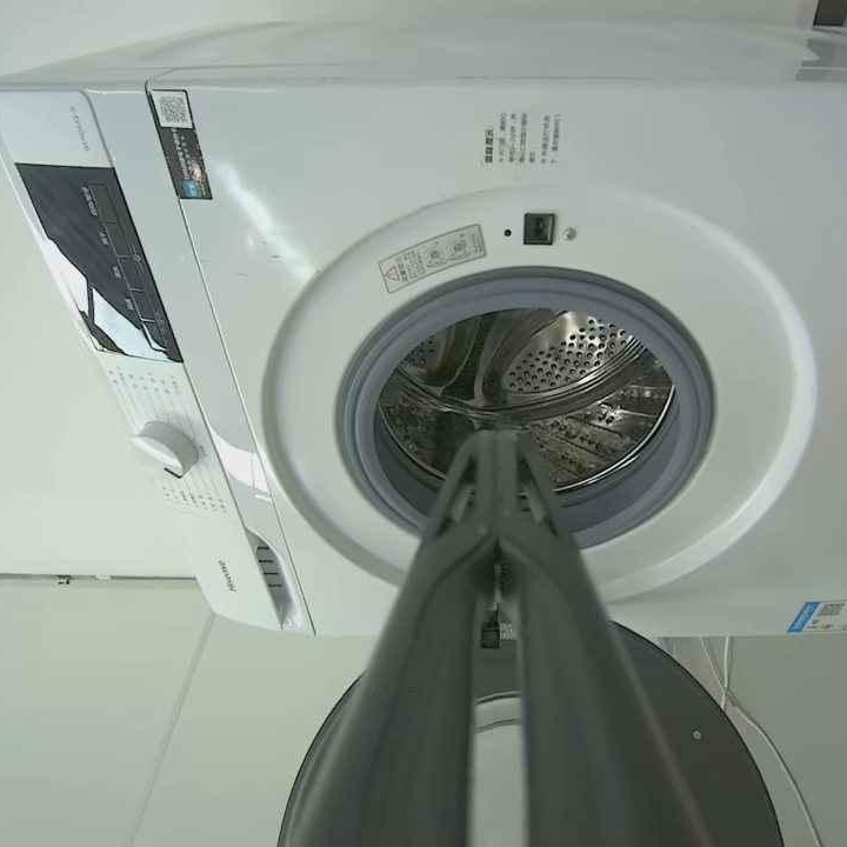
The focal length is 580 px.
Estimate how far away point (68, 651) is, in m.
1.43
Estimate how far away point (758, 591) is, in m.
0.67
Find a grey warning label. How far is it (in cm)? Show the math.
Pixel: (453, 248)
Edge pixels: (383, 276), (483, 238)
Size in pixels = sqrt((483 - 383)**2 + (276 - 238)**2) = 107 px
Physical size ~ 8.0 cm
Depth = focal length * physical size / size in pixels = 580 * 8.0 / 107 = 43.4 cm
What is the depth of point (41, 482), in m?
1.39
